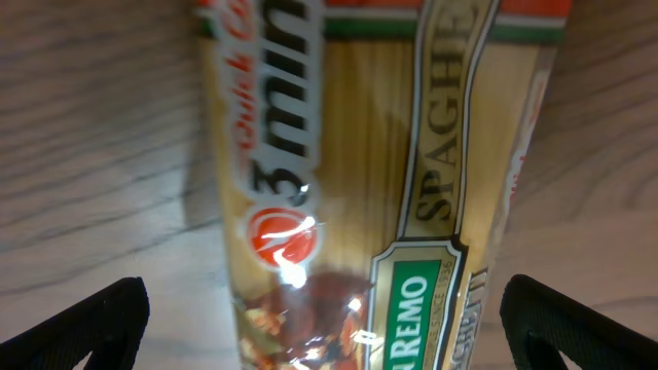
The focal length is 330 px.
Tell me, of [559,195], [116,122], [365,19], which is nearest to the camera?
[365,19]

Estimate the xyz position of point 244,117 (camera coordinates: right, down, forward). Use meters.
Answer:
(-0.018, -0.014, 0.072)

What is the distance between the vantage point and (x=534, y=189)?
122mm

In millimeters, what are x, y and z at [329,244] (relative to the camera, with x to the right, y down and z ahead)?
(1, 15, 82)

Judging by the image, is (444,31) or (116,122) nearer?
(444,31)

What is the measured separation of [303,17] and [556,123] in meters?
0.10

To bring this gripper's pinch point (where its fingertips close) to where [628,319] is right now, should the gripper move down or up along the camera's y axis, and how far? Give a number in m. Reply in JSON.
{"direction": "down", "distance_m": 0.028}

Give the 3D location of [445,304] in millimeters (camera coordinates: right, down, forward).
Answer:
(34, 35, 95)

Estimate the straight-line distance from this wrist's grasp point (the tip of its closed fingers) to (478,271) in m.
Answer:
0.04

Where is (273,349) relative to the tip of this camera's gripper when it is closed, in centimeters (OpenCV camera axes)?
(-1.5, 1.5, 0.5)

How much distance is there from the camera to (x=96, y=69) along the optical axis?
9.6 centimetres

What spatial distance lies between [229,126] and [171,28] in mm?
42

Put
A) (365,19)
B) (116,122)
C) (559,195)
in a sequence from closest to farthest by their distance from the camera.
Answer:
1. (365,19)
2. (116,122)
3. (559,195)

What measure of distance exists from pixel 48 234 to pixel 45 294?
28mm

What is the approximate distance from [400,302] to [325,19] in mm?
73

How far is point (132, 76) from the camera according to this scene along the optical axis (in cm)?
9.8

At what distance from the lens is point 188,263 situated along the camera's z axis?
0.12 metres

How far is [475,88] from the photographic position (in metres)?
0.07

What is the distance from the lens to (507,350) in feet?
0.27

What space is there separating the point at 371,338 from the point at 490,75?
0.08m

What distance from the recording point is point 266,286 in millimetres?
90

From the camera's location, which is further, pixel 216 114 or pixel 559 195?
pixel 559 195

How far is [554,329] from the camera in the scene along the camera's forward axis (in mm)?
68

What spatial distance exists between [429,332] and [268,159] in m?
0.07

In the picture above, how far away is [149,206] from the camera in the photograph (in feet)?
0.38

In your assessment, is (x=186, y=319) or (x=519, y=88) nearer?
(x=519, y=88)

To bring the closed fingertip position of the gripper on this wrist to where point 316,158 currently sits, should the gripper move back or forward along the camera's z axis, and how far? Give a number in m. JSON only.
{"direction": "back", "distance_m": 0.023}
